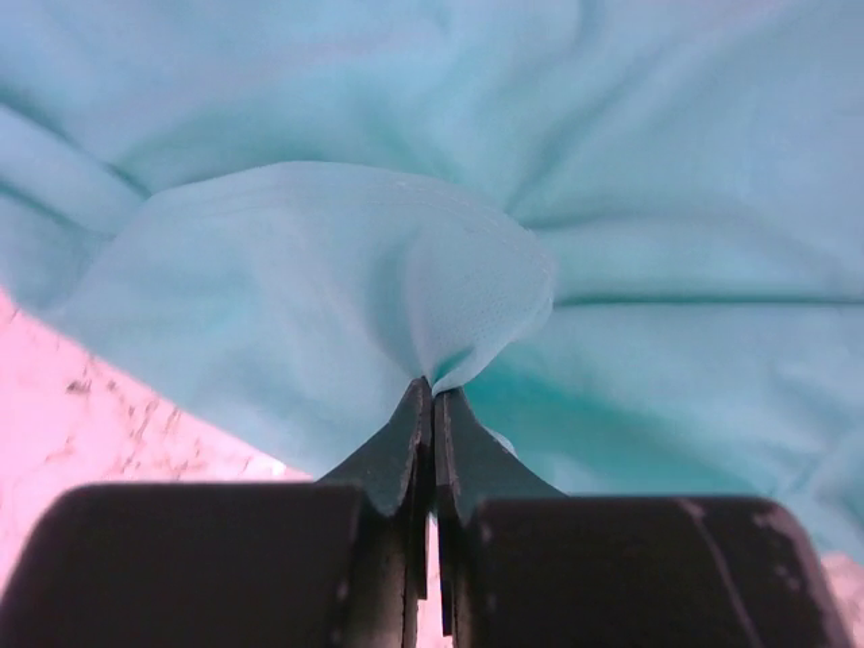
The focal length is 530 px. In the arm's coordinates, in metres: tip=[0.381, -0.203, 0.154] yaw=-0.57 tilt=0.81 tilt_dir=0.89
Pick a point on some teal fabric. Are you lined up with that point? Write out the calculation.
Teal fabric: pixel (259, 195)
Going straight down, the gripper lands at: (407, 343)
Error right in the image ≈ -0.070 m
Error up in the image ≈ 0.073 m
Image right, in the arm's axes = (cos(yaw), sin(yaw)) = (cos(-0.57), sin(-0.57)) = (0.842, -0.540)
Image up, in the arm's axes = (-sin(yaw), cos(yaw)) = (0.540, 0.842)
Move = error right × image right + error up × image up = -0.070 × (0.842, -0.540) + 0.073 × (0.540, 0.842) = (-0.020, 0.099) m
New position = tip + move = (0.381, -0.203) + (-0.020, 0.099) = (0.361, -0.104) m
Length of the move = √((-0.020)² + 0.099²) = 0.101 m
Lined up (within 0.02 m)? 0.101 ≥ 0.02, so no
